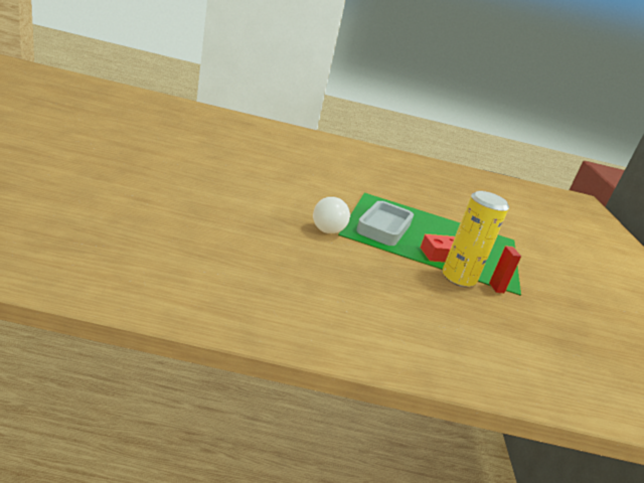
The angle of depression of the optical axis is 28°.
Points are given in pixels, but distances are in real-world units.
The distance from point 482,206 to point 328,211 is 22.2cm.
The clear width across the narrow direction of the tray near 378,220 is 5.7cm.
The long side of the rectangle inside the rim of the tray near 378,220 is 10.4cm.
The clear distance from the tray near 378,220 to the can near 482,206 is 8.7cm.
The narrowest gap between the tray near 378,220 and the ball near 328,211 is 2.5cm.
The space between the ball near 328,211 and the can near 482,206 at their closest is 15.9cm.
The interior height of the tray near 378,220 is 1.5cm.
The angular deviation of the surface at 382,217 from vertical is 90°.
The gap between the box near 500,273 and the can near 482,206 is 2.2cm.
